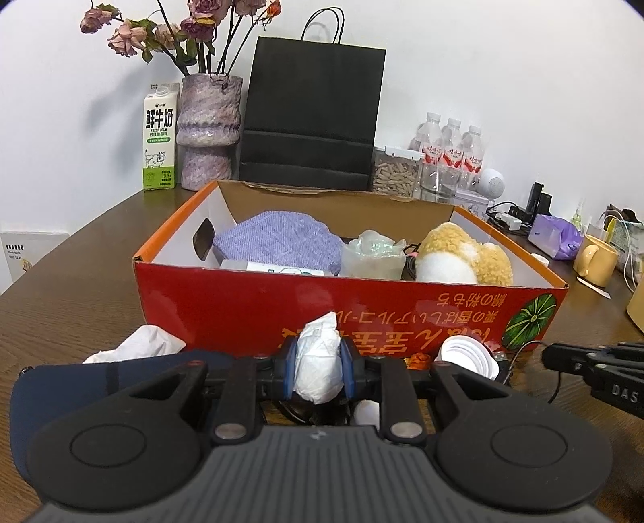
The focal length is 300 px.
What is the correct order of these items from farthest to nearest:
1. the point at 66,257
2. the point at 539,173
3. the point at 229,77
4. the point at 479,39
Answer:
the point at 539,173
the point at 479,39
the point at 229,77
the point at 66,257

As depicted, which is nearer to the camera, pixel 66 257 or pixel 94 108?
pixel 66 257

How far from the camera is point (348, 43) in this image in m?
0.545

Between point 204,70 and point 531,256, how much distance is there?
1.997ft

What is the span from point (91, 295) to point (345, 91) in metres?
0.533

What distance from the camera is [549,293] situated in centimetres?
19.3

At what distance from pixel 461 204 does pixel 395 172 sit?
17.0 centimetres

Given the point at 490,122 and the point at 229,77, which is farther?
the point at 490,122

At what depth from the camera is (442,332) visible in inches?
7.60

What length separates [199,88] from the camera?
46.5 centimetres

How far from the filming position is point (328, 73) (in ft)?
1.609

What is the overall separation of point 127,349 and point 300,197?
0.284 metres

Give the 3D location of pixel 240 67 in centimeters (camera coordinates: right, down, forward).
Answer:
(-17.8, -45.4, 55.1)

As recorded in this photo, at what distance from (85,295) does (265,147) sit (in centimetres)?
43.2

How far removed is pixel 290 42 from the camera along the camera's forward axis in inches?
18.18

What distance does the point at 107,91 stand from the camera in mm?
524

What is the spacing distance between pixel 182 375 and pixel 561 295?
0.277 m

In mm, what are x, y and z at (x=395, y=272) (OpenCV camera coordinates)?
(67, 3, 262)

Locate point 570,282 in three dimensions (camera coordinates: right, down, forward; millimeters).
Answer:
(449, 24, 400)

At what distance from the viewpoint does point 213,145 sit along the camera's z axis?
1.725ft

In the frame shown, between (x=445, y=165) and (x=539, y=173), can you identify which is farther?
(x=539, y=173)

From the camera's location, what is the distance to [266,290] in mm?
160

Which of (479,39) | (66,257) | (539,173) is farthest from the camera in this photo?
(539,173)
